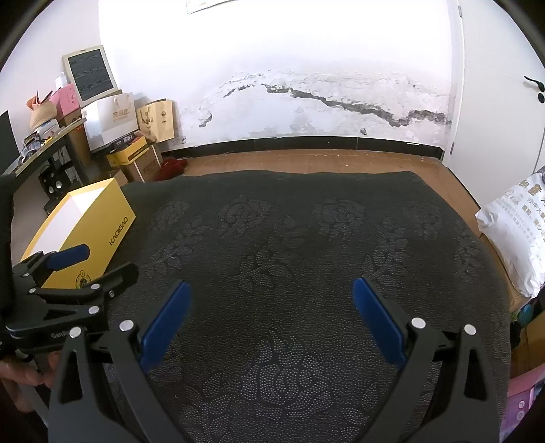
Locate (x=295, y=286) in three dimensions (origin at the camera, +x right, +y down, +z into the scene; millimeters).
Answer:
(26, 78, 247)

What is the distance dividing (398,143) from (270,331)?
5.500 feet

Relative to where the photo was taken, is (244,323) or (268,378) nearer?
(268,378)

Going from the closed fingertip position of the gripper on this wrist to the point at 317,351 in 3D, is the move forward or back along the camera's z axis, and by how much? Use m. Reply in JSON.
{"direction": "forward", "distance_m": 0.056}

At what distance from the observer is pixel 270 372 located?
0.172 metres

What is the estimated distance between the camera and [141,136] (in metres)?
1.175

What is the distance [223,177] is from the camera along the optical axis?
45.7 centimetres

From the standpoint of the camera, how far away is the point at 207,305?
9.31 inches

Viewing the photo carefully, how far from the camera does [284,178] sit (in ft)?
1.398

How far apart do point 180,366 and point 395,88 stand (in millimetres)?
1733

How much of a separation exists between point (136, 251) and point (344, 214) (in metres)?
0.371

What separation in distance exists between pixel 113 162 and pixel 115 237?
4.175ft

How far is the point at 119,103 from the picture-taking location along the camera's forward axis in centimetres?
98.0

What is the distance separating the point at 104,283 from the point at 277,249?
224 millimetres

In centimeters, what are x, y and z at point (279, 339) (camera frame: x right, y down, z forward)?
(0.6, 12.5, 20.0)

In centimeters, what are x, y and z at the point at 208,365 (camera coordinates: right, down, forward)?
(-7.1, 15.5, 18.0)

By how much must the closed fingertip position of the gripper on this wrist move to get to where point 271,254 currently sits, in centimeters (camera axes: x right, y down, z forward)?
(-0.5, 0.7, 15.8)

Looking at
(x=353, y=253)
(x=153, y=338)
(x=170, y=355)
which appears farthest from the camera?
(x=353, y=253)

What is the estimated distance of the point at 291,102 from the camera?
1291 millimetres

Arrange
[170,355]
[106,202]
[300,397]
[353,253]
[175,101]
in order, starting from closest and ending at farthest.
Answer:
[300,397], [170,355], [353,253], [106,202], [175,101]

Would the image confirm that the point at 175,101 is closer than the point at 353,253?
No

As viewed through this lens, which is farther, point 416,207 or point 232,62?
point 232,62

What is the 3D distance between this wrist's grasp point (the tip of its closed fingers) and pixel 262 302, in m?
0.122

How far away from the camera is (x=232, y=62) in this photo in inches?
43.83

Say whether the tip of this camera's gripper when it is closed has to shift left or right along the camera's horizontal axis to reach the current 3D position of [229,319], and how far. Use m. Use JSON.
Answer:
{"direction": "left", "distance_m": 0.053}

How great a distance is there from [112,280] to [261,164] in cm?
138.7

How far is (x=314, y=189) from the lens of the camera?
38.6 centimetres
